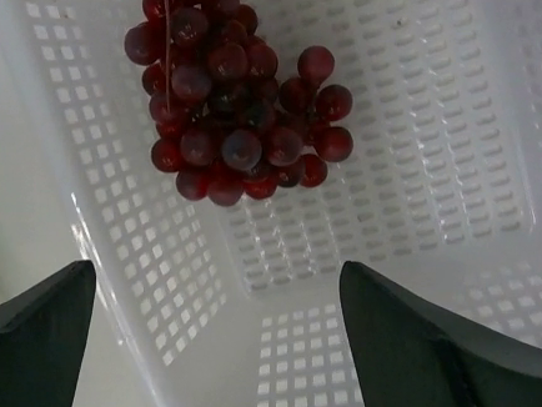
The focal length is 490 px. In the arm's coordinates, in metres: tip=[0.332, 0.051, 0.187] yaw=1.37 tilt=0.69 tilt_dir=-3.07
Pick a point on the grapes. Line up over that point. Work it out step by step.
Grapes: at (229, 102)
Going straight down, the gripper lands at: (270, 193)
Error right in the image ≈ -0.019 m
Error up in the image ≈ 0.050 m
Image right, in the arm's axes = (cos(yaw), sin(yaw)) = (cos(1.37), sin(1.37)) = (0.199, 0.980)
Image up, in the arm's axes = (-sin(yaw), cos(yaw)) = (-0.980, 0.199)
Move = error right * image right + error up * image up = -0.019 * (0.199, 0.980) + 0.050 * (-0.980, 0.199) = (-0.053, -0.009) m
Target = tip + move = (0.332, 0.051) + (-0.053, -0.009) = (0.279, 0.042) m
Distance to move = sqrt((-0.053)^2 + (-0.009)^2) = 0.054 m
Lined up before moving (within 0.02 m)? 0.054 >= 0.02, so no
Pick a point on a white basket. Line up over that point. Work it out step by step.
White basket: at (416, 65)
Going straight down, the gripper lands at: (270, 193)
Error right in the image ≈ 0.079 m
Error up in the image ≈ 0.070 m
Image right, in the arm's axes = (cos(yaw), sin(yaw)) = (cos(1.37), sin(1.37)) = (0.199, 0.980)
Image up, in the arm's axes = (-sin(yaw), cos(yaw)) = (-0.980, 0.199)
Move = error right * image right + error up * image up = 0.079 * (0.199, 0.980) + 0.070 * (-0.980, 0.199) = (-0.053, 0.091) m
Target = tip + move = (0.332, 0.051) + (-0.053, 0.091) = (0.279, 0.142) m
Distance to move = sqrt((-0.053)^2 + 0.091^2) = 0.105 m
Lined up before moving (within 0.02 m)? 0.105 >= 0.02, so no
